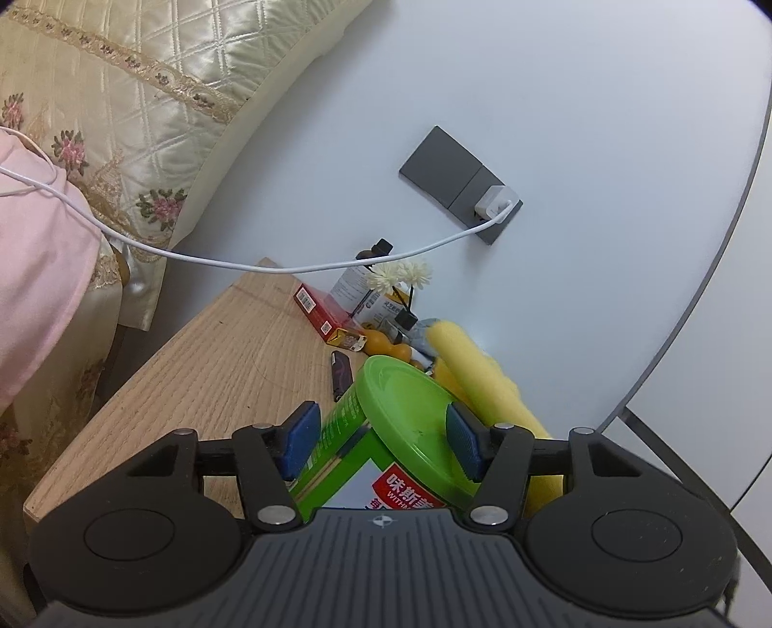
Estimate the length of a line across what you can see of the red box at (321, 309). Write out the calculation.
Actual span ~ 9.8 cm
Endpoints: (301, 284), (354, 351)
Span in pixels = sqrt((354 - 301)**2 + (351 - 284)**2) = 85 px
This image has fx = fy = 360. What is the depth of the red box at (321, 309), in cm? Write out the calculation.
Distance from the camera = focal length * actual span / span in pixels = 360 * 9.8 / 85 = 41.5 cm
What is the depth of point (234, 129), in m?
0.327
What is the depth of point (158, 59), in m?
0.243
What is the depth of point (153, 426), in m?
0.135
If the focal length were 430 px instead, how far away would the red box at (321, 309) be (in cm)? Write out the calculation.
Distance from the camera = focal length * actual span / span in pixels = 430 * 9.8 / 85 = 49.6 cm
